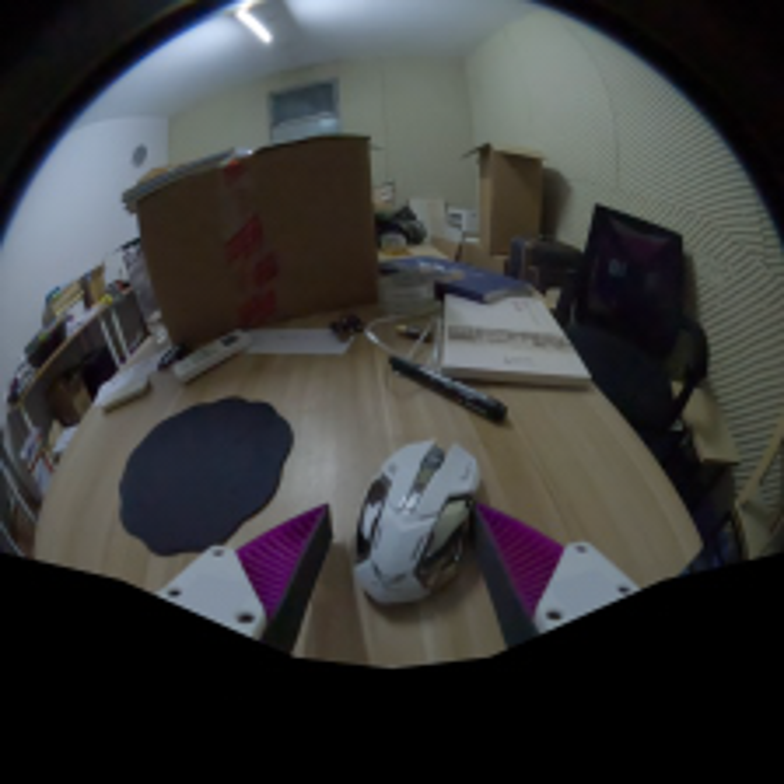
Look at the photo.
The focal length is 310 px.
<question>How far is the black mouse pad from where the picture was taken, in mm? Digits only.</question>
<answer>243</answer>
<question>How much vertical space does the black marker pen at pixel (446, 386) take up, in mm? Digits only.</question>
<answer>16</answer>
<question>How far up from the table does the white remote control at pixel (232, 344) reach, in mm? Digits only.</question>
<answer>17</answer>
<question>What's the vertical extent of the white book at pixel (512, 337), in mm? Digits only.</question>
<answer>17</answer>
